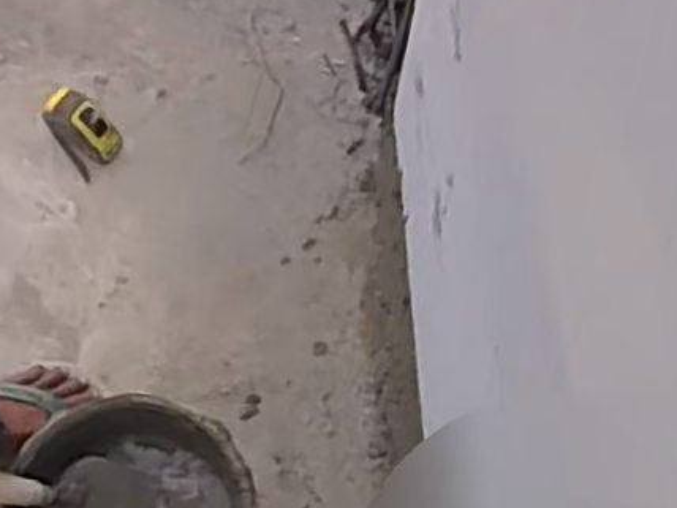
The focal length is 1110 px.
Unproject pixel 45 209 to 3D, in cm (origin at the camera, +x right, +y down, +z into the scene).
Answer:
(-35.6, -5.4, 133.8)

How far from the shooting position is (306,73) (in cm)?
142.6

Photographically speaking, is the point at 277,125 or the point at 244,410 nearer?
the point at 244,410

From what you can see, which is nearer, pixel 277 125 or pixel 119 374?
pixel 119 374

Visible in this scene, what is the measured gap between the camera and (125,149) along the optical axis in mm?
1375

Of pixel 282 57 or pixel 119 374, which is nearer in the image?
pixel 119 374

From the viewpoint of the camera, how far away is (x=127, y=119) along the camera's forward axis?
139.7cm

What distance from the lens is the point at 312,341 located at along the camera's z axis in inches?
50.49

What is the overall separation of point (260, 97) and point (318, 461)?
0.476 metres

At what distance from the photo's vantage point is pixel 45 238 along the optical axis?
132.4cm

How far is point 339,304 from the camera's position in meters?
1.303

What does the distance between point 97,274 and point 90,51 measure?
1.023 feet

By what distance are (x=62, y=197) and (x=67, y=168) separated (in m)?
0.040

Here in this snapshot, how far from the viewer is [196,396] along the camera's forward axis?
125.3 cm

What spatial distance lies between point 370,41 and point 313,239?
277mm

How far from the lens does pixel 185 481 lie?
1121 millimetres

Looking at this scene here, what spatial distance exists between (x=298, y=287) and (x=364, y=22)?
36.8 cm

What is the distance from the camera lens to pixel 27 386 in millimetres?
1172

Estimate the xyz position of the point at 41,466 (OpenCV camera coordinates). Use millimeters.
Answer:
(-287, 205, 1062)

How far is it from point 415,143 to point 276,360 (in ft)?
1.046

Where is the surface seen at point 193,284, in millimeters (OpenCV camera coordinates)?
(-172, 36, 1313)
